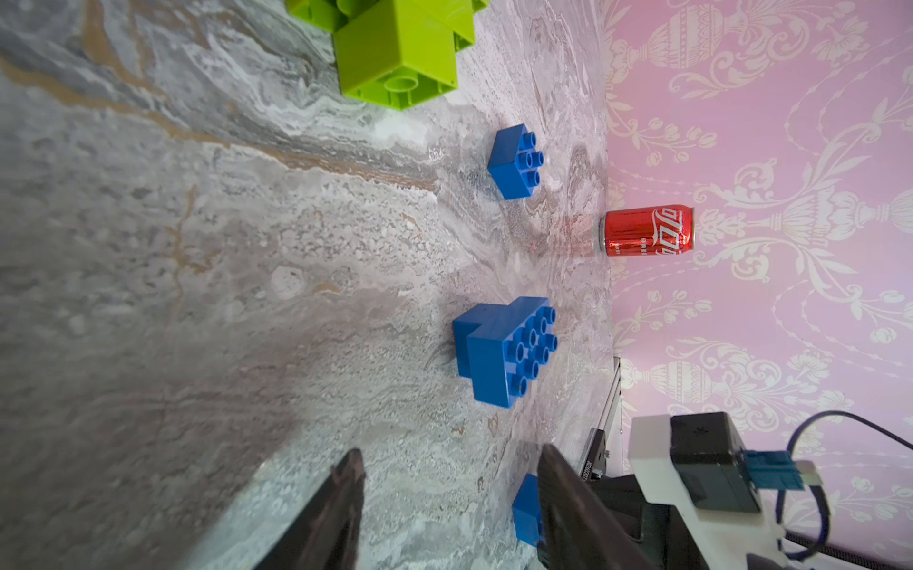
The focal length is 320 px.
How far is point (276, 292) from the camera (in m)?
0.100
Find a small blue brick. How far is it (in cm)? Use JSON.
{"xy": [528, 509], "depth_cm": 24.3}
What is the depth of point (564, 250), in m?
0.348
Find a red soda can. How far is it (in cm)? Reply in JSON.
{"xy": [645, 230], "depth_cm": 44.8}
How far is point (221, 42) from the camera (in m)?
0.087
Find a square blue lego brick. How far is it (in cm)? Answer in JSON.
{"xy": [515, 161], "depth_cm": 19.8}
